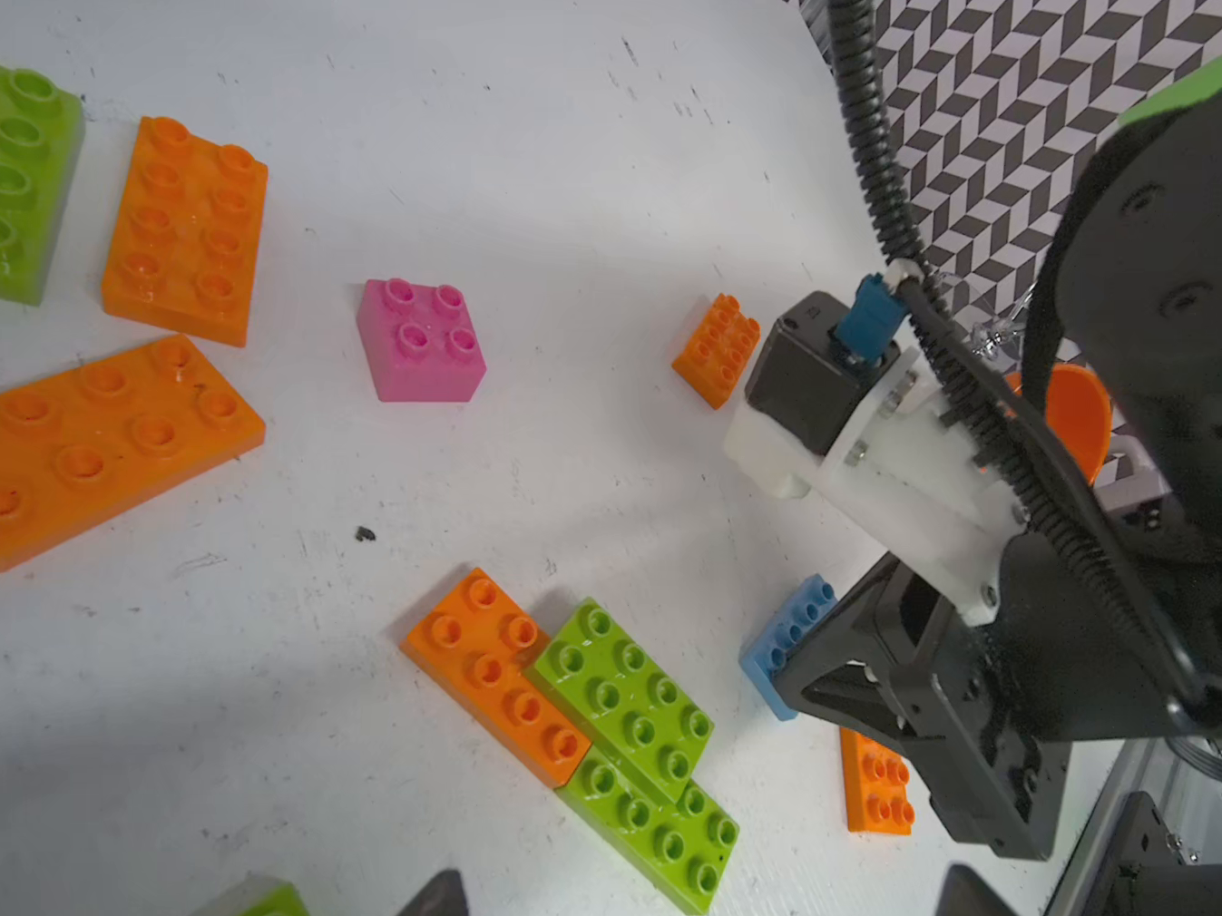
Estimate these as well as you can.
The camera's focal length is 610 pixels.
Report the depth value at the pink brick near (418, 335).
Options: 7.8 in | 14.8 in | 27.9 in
7.8 in
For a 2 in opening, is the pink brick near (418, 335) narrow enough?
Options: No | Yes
Yes
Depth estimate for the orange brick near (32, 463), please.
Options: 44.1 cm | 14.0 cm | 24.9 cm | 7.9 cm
14.0 cm
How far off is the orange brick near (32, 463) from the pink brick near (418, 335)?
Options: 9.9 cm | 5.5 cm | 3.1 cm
9.9 cm
